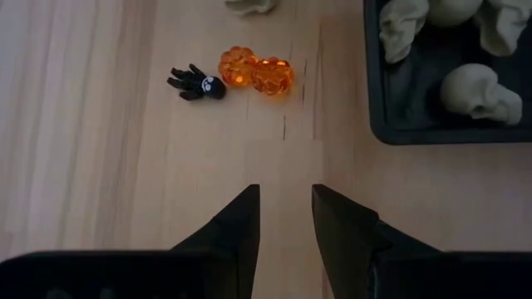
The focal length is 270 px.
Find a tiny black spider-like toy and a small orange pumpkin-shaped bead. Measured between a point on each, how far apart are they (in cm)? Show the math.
Tiny black spider-like toy: at (200, 85), depth ≈ 15.6 cm
Small orange pumpkin-shaped bead: at (238, 59), depth ≈ 15.6 cm
Difference in the image plane ≈ 2.7 cm
Depth difference = 15.6 - 15.6 = 0.0 cm
Straight-line distance = √(difference in the image plane² + depth difference²) = √(2.7² + 0.0²) = 2.7 cm
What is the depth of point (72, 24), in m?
0.20
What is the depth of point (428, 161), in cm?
13.3
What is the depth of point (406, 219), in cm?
13.1
